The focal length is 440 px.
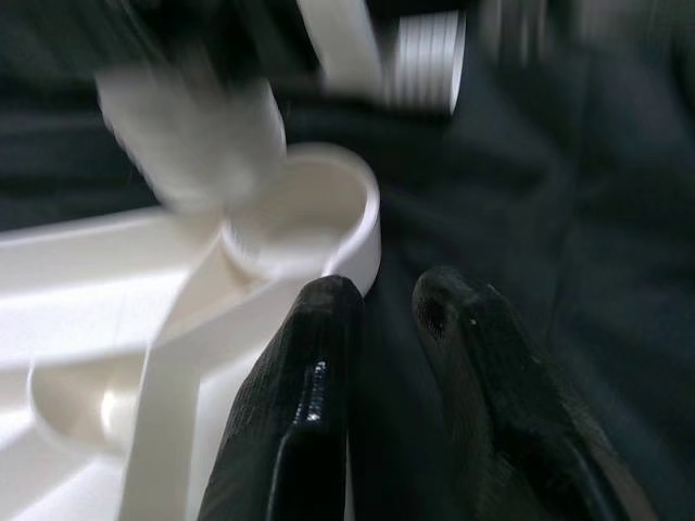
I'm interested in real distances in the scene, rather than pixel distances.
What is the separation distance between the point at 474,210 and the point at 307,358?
5.51 inches

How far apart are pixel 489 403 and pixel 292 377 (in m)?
0.027

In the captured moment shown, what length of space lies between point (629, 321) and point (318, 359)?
0.130m

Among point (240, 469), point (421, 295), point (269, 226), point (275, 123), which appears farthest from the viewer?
point (269, 226)

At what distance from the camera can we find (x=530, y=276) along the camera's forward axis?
0.533 feet

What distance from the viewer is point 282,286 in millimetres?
143

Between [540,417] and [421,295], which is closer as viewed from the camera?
[540,417]

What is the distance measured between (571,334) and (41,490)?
0.181 metres

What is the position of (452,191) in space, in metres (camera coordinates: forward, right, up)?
(0.195, 0.044, 0.029)

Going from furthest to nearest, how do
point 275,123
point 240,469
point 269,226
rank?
point 269,226 → point 275,123 → point 240,469

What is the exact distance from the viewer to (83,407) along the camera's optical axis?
15.8 centimetres

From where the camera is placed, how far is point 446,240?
0.179m

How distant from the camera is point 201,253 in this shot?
180mm

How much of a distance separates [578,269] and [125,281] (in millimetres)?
185

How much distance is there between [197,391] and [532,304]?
11.7 centimetres

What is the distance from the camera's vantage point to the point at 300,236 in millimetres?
179

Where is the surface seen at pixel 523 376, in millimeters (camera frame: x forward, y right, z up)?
(60, 23, -16)

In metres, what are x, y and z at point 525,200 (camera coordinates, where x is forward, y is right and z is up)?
(0.186, 0.072, 0.024)

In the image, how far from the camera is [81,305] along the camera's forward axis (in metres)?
0.191

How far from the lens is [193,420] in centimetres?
13.7

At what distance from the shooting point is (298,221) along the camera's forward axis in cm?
18.1

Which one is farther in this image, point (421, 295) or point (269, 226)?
point (269, 226)

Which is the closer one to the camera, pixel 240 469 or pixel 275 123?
pixel 240 469
